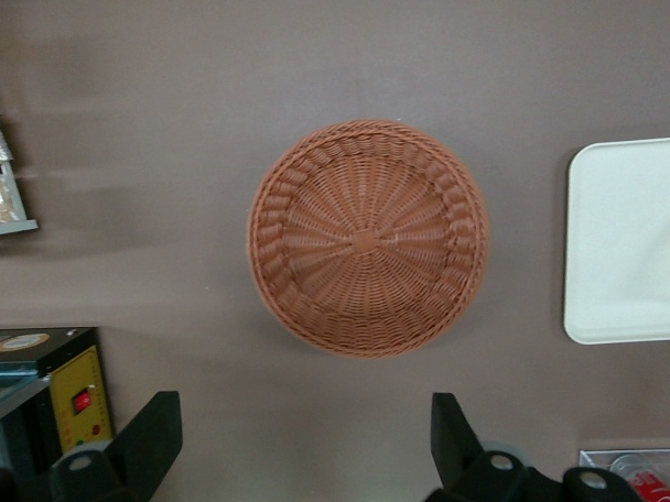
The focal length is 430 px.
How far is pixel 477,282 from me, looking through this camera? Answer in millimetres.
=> 515 mm, roughly.
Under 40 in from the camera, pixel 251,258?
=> yes
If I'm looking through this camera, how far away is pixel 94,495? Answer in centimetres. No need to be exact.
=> Approximately 9 cm.
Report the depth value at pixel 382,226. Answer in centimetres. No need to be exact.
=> I'd say 56 cm.
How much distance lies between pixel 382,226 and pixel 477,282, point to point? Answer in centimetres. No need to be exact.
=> The distance is about 14 cm.
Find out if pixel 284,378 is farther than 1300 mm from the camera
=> no
